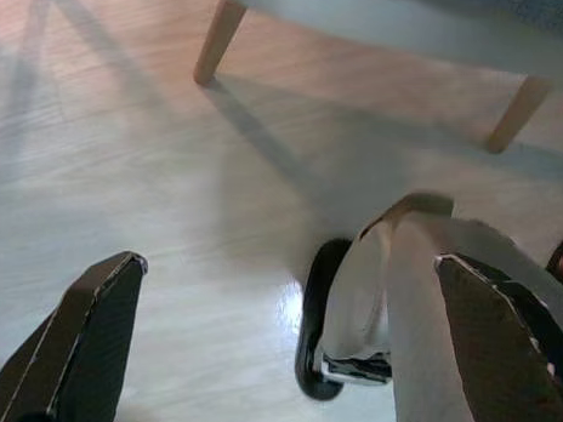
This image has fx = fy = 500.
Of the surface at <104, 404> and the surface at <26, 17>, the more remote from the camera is the surface at <26, 17>.
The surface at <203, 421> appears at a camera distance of 67.2 cm.
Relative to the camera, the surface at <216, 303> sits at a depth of 66.2 cm.
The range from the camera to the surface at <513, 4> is 18.5 cm.
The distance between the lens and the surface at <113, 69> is 65.1 cm.
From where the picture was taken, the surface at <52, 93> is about 65.2 cm away.
